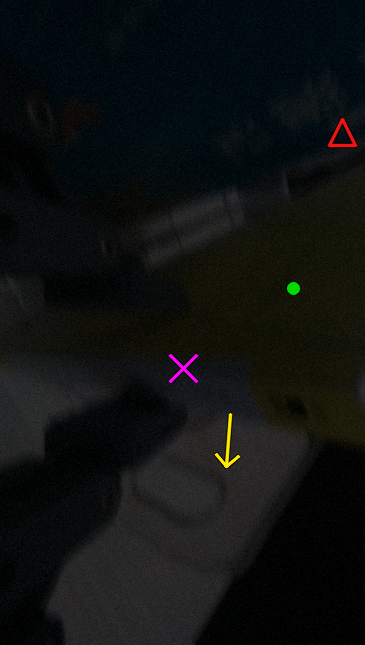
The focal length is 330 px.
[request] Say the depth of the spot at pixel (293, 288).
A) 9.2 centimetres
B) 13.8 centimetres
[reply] A
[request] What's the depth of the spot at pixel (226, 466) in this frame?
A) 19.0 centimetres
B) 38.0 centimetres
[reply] B
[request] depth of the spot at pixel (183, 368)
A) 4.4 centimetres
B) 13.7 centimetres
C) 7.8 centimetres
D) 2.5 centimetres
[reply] C
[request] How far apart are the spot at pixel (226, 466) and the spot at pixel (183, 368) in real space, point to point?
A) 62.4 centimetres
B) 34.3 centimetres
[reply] B
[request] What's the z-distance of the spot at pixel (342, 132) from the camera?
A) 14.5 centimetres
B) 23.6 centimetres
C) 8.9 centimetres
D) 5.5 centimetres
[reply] A
